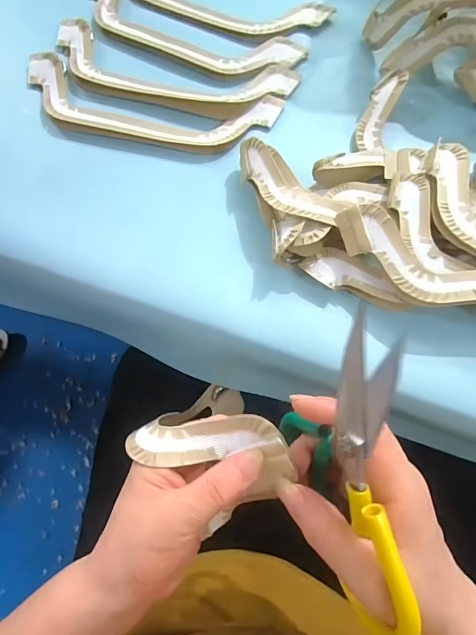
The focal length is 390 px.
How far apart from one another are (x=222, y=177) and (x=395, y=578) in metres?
0.331

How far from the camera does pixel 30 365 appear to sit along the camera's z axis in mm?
1046

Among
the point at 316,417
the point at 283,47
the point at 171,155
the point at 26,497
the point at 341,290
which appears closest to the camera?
the point at 316,417

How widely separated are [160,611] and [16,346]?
924 millimetres

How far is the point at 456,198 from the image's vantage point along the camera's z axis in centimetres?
31.1

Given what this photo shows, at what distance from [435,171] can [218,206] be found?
188 millimetres

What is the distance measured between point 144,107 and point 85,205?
4.73 inches

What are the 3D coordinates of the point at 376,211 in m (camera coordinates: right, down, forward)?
(0.108, -0.083, 0.304)

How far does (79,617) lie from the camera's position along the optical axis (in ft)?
0.686

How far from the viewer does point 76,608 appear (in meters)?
0.210

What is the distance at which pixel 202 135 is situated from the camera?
383 mm

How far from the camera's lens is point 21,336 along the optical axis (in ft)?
3.453

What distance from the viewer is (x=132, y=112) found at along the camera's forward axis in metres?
0.398

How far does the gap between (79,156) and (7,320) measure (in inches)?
32.13

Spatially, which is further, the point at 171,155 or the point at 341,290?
the point at 171,155

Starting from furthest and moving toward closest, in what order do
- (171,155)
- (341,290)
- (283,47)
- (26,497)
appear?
(26,497) > (283,47) > (171,155) > (341,290)

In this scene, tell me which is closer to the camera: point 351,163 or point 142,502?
point 142,502

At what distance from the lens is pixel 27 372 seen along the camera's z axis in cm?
104.0

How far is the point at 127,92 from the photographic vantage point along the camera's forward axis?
405 millimetres

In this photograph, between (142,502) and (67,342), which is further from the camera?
(67,342)

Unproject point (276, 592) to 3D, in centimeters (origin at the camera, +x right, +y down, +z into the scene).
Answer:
(3.2, 23.3, 32.9)

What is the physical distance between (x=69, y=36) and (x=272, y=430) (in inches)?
18.58

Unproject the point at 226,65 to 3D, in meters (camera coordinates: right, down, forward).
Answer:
(-0.013, -0.268, 0.413)
